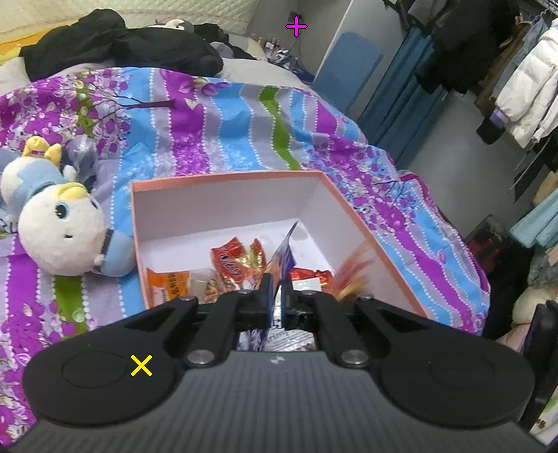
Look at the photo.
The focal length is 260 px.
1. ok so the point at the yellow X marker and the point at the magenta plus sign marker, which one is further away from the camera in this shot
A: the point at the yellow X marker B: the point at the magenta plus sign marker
B
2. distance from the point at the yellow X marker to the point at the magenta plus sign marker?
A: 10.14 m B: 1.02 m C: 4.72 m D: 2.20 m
D
